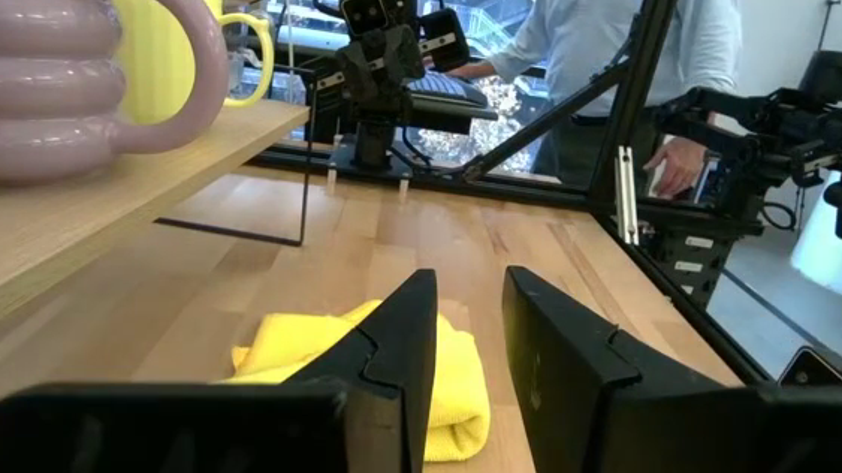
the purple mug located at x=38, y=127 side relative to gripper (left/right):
left
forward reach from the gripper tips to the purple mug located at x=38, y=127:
10cm
